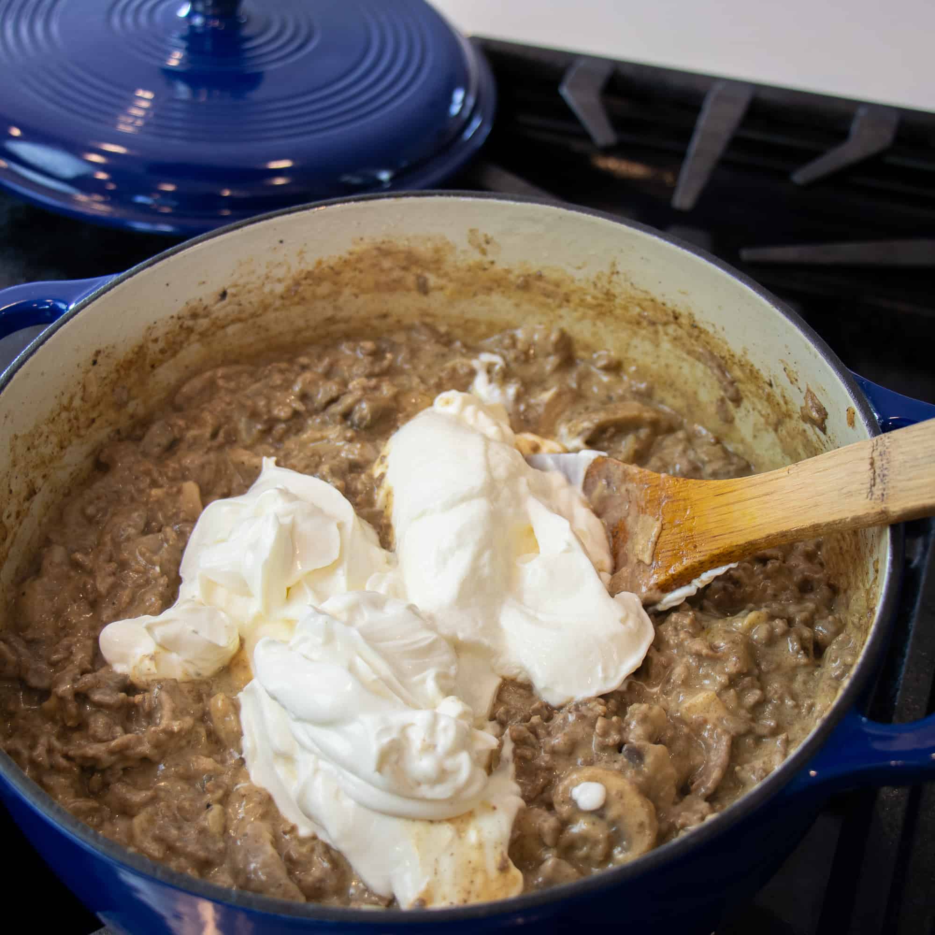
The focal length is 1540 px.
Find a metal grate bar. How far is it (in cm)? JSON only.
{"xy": [710, 138], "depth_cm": 56.1}
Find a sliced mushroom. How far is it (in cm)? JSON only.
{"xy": [615, 420], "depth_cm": 50.1}
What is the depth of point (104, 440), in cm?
48.7
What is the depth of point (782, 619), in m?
0.447
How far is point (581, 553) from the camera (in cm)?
44.5
